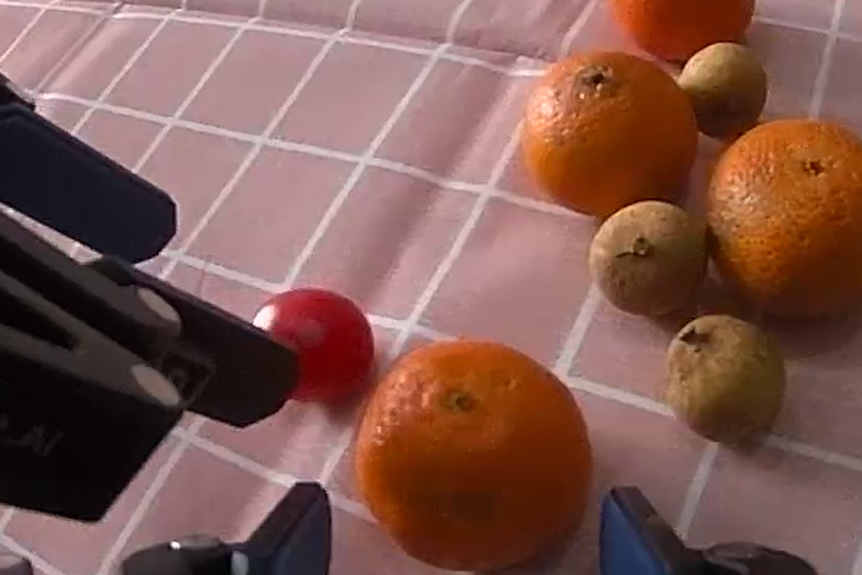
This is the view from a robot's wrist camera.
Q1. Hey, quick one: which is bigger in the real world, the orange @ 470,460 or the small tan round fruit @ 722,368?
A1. The orange.

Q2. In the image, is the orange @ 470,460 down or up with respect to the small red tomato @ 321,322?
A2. Down.

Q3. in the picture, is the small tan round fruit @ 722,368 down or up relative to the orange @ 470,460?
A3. Up.

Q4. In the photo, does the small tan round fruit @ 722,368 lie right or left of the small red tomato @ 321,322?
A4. Right.

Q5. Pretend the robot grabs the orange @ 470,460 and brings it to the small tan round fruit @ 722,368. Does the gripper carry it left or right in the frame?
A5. Right.

